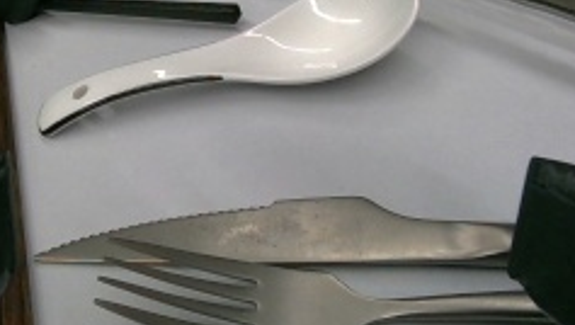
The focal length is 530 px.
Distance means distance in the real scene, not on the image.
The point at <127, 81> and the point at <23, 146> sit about 4 cm from each other.
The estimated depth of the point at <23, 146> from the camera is 17 cm.
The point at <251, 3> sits 21 cm from the camera.
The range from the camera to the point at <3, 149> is 17 cm.
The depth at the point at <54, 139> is 17 cm.
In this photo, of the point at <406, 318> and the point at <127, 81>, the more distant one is the point at <127, 81>.
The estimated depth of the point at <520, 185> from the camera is 15 cm.
